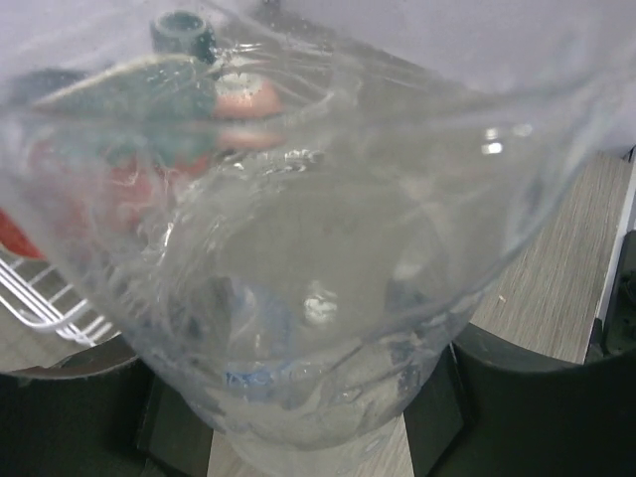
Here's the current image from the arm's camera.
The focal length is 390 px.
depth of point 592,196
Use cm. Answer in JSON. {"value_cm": 54.0}
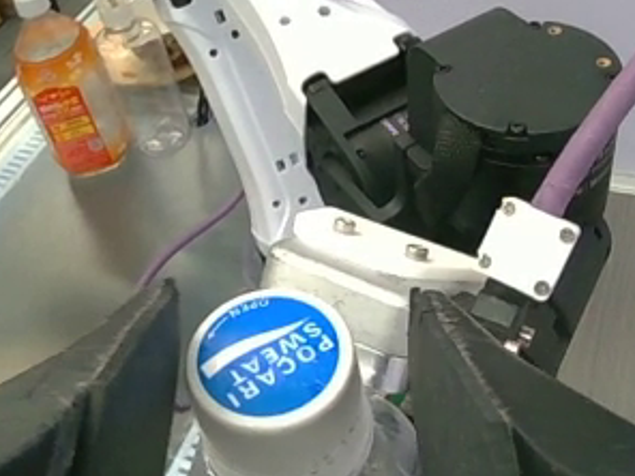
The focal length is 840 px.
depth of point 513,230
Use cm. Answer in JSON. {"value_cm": 18.6}
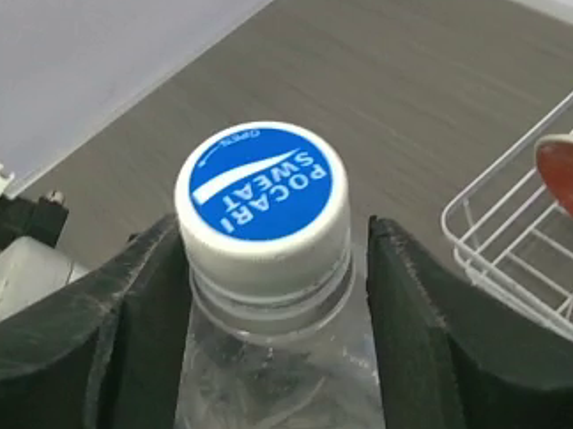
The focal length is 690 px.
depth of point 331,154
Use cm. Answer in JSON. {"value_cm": 11.8}
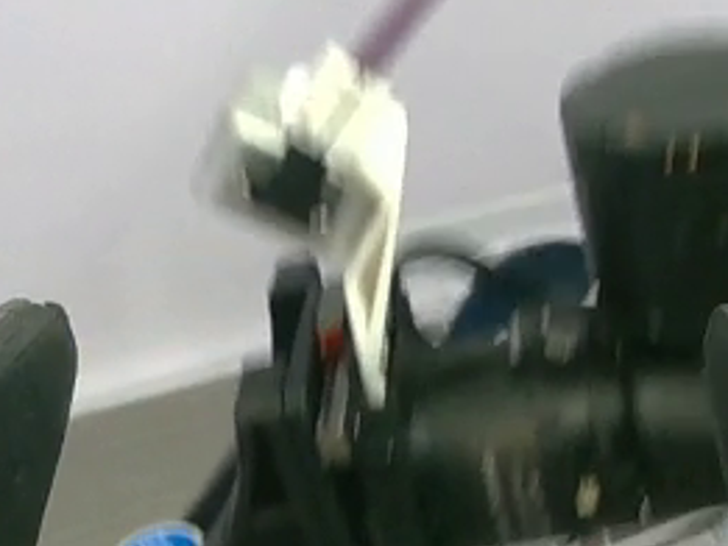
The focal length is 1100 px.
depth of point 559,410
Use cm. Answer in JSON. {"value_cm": 26.8}
